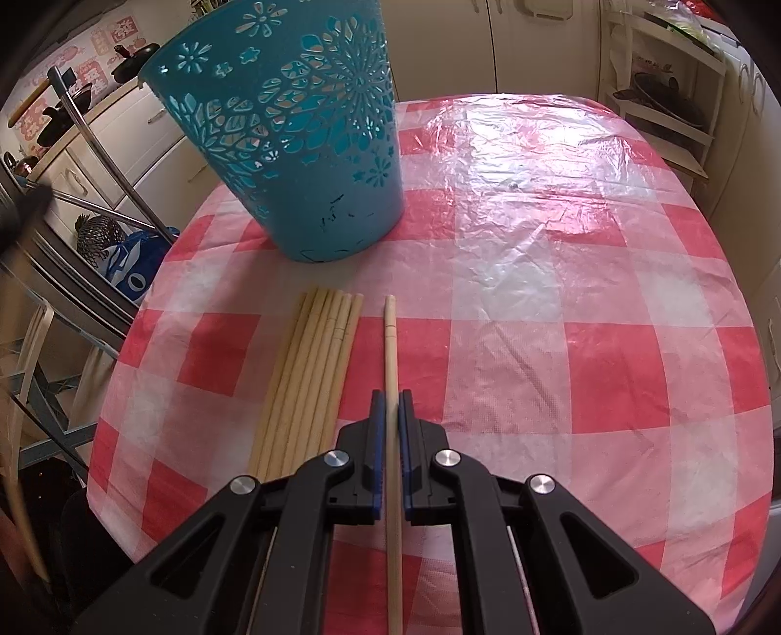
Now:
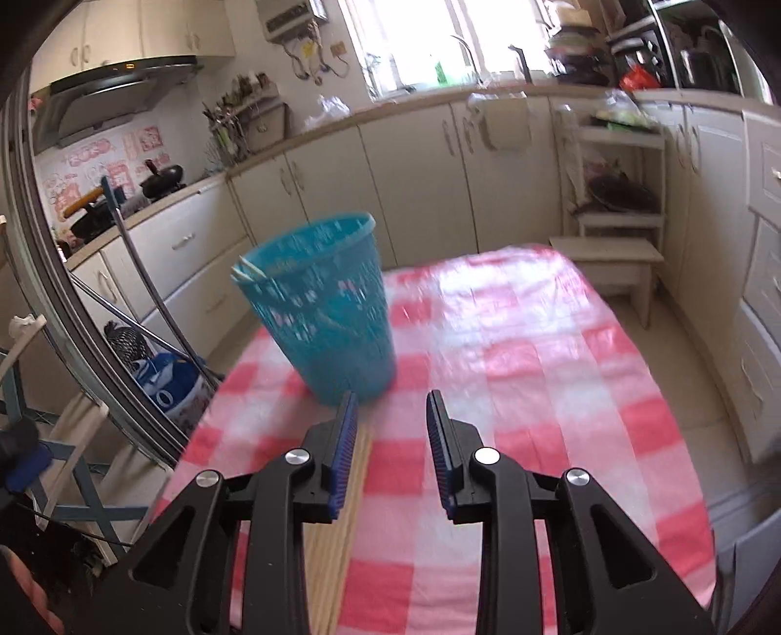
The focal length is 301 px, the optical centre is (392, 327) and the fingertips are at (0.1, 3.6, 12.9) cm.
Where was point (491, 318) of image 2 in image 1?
[543, 161]
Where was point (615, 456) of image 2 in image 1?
[715, 401]
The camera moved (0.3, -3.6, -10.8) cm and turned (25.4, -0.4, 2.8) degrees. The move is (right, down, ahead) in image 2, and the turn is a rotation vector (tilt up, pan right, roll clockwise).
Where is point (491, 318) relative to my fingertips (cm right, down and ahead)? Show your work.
Same point in image 1: (543, 161)
Lens distortion: too large to triangulate
Depth by eye ≈ 34.5 cm
Right of the camera ≈ 11.8 cm
Down from the camera ≈ -1.0 cm
From the fingertips = (right, down, depth) − fingertips = (11.8, -1.0, 34.5) − (0.1, 3.6, 12.9) = (11.7, -4.6, 21.6) cm
If I closed now, would that point be between the fingertips? no
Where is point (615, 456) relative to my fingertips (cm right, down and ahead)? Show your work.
Same point in image 1: (715, 401)
Lens distortion: too large to triangulate
Depth by eye ≈ 16.5 cm
Right of the camera ≈ 16.8 cm
Down from the camera ≈ 9.7 cm
From the fingertips = (right, down, depth) − fingertips = (16.8, 9.7, 16.5) − (0.1, 3.6, 12.9) = (16.7, 6.1, 3.6) cm
If I closed now, would that point be between the fingertips? no
